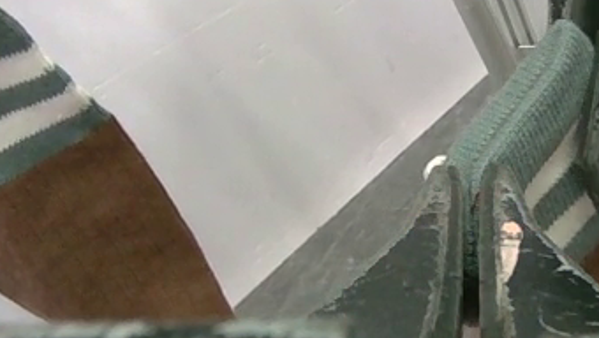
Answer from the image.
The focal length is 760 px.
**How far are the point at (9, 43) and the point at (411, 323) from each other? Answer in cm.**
19.7 centimetres

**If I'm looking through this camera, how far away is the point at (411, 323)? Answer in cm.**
7.7 centimetres

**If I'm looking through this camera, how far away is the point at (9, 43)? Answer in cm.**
24.2 centimetres

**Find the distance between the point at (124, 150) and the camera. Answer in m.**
0.274 metres

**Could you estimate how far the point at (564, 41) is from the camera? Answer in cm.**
15.7 centimetres

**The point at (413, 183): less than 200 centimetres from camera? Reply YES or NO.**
YES

